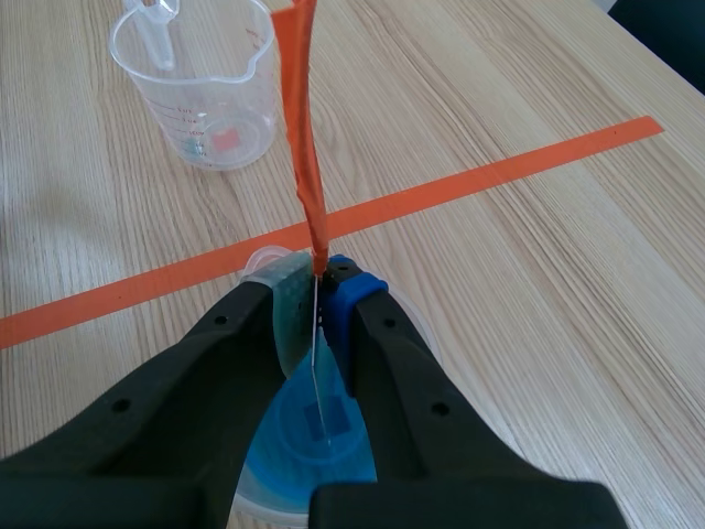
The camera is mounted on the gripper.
Operator: Let me know the depth of the spot at [278, 278]. [metres] Reply in plain English.
Robot: Maybe 0.106m.
Operator: Estimate how far from the lens the spot at [266, 385] is. [metres] Reply in plain English.
Robot: Its depth is about 0.103m.
Operator: What's the range from the camera to the spot at [163, 46] (metres)? Reply in plain English.
Robot: The depth is 0.280m.
Operator: Along the viewing direction, how far away is the spot at [118, 236] (metres)? Reply in plain English.
Robot: Around 0.280m.
Operator: Find the distance between the spot at [422, 105] and the camera. [metres] Reply in plain English.
Robot: The spot at [422, 105] sits about 0.347m away.
Operator: What distance separates the spot at [327, 203] from the camera (metres)? Reply in plain English.
Robot: About 0.297m.
